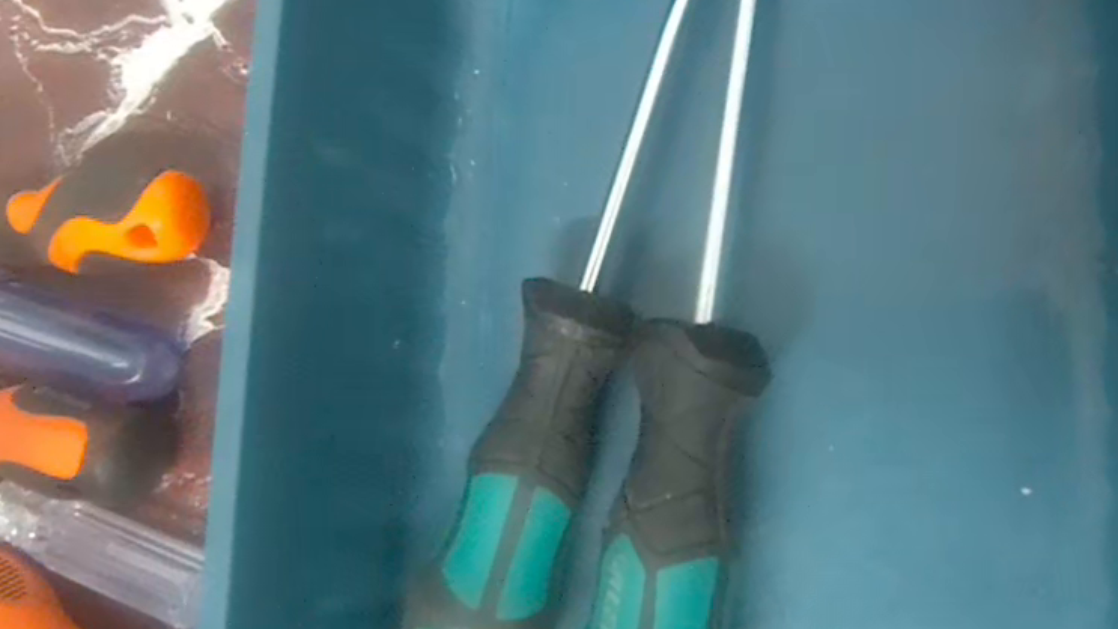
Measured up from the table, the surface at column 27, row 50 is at 0.0 centimeters.
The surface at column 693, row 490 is 2.9 centimeters above the table.
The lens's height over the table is 22.1 centimeters.
